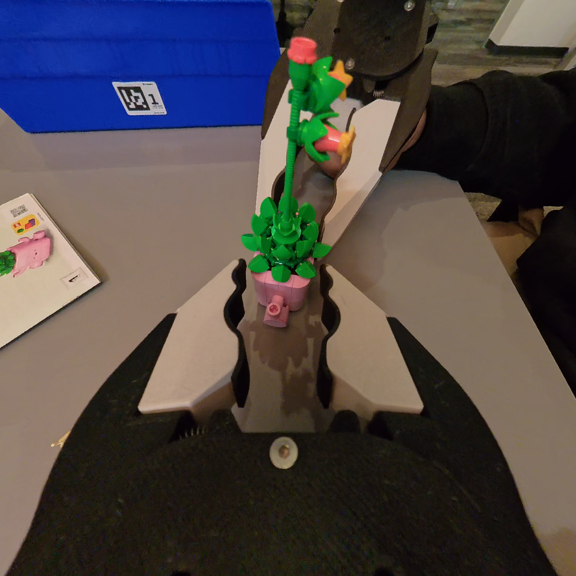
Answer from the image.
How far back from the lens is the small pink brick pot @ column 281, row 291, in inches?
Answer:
5.4in.
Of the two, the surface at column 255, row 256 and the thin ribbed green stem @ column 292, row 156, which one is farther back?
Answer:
The surface at column 255, row 256.
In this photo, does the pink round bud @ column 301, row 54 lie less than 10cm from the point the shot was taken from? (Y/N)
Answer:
Y.
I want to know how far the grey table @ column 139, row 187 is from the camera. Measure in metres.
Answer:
0.235m.
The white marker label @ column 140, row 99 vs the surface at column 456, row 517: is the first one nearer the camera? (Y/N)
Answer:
N.
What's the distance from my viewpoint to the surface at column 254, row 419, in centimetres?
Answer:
14.9cm.
